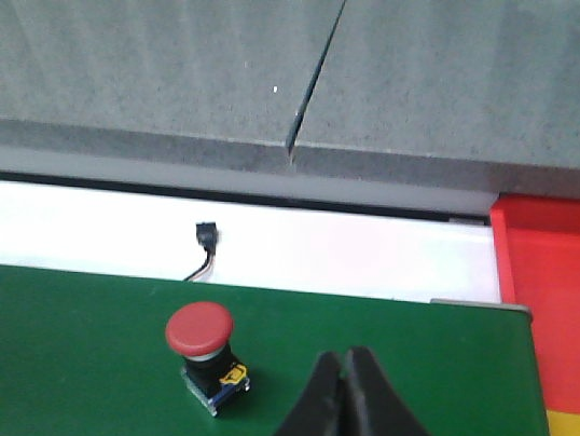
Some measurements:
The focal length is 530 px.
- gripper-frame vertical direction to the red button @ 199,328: down
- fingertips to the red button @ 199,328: 8 inches
